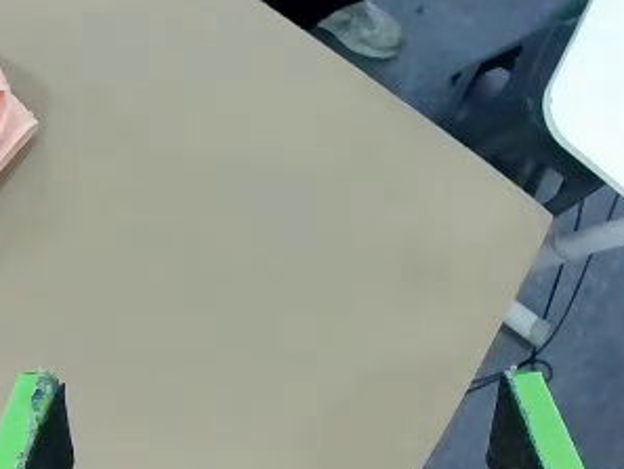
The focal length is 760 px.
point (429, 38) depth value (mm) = 1801
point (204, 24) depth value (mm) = 715
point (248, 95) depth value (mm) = 715
